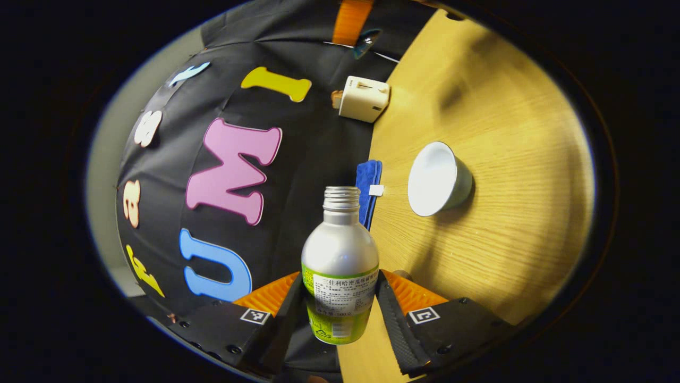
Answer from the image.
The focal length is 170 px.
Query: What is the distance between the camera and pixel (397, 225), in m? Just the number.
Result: 0.30
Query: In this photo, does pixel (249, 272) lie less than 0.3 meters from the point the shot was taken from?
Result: Nope
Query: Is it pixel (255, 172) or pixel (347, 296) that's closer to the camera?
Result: pixel (347, 296)
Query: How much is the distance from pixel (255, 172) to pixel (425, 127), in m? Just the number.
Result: 0.46
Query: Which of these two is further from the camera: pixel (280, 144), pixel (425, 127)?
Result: pixel (280, 144)
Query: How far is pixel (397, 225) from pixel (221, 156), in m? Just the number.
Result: 0.54
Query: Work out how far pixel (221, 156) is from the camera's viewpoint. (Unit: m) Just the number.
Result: 0.43
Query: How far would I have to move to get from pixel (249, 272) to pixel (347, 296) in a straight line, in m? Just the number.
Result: 0.51
